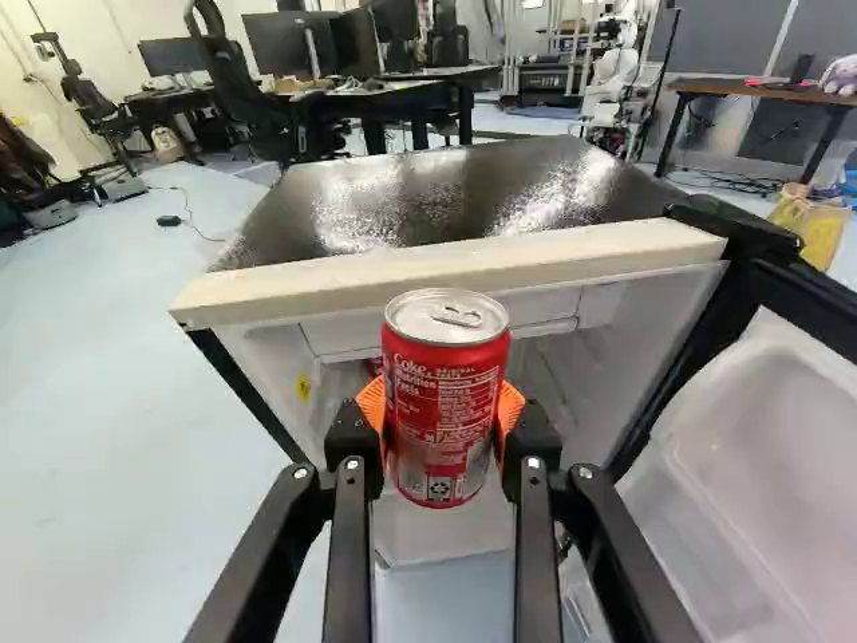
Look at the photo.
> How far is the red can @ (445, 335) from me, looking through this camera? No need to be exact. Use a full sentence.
From the viewpoint of this photo, the red can @ (445, 335) is 13 cm away.
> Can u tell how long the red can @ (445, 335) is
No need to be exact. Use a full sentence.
The estimated length of the red can @ (445, 335) is 12 cm.
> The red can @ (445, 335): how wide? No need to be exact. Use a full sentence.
Width-wise, the red can @ (445, 335) comes in at 5 cm.
